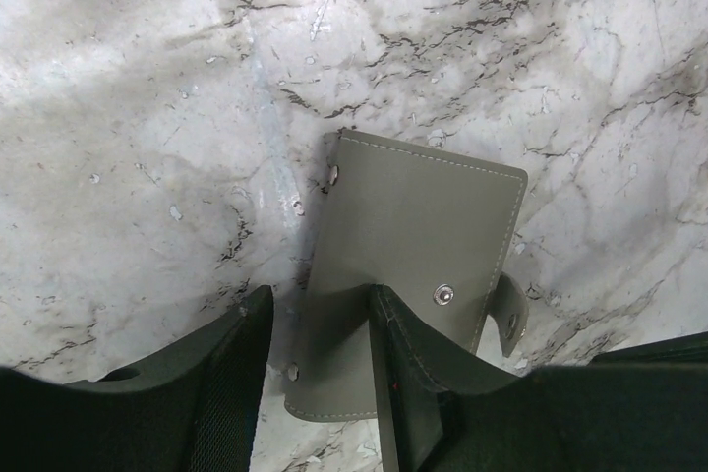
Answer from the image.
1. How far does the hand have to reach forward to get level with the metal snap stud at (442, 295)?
0.009 metres.
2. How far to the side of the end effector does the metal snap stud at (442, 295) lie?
Right 0.047 metres.
